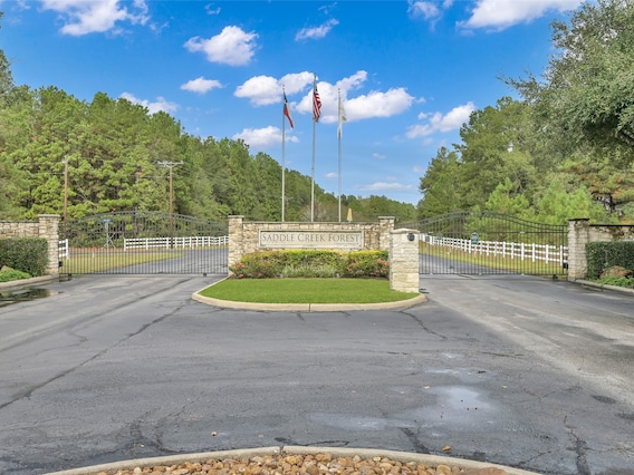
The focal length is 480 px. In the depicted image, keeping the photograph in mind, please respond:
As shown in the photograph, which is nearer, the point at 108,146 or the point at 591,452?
the point at 591,452

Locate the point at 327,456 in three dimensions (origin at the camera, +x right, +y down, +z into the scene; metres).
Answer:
(0.08, 1.59, 3.50)

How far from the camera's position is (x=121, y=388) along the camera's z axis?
5.34 metres

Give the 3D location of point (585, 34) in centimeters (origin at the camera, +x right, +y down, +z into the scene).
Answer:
(956, -725, 1737)

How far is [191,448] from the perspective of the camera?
3.77 meters

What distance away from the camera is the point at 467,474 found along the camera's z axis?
3.10m

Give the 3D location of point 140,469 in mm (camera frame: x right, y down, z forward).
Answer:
(-1233, 1622, 3339)

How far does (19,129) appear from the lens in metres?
46.2

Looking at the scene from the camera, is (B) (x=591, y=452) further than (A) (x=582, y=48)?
No

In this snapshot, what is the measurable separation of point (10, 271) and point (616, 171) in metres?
40.0

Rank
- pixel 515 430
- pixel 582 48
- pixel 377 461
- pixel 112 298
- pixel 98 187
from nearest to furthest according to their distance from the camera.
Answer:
pixel 377 461
pixel 515 430
pixel 112 298
pixel 582 48
pixel 98 187

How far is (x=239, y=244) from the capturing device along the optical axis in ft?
62.7

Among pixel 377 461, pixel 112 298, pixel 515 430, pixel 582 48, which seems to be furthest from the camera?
pixel 582 48

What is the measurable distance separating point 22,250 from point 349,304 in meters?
14.5

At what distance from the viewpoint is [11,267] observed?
18.8m

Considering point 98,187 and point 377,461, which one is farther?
point 98,187

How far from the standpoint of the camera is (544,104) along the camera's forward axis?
1728cm

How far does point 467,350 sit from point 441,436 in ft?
11.3

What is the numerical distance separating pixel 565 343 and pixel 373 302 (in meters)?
4.65

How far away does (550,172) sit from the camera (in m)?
44.6

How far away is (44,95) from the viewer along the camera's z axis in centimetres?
5415

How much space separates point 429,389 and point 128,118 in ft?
200

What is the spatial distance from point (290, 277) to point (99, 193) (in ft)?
137
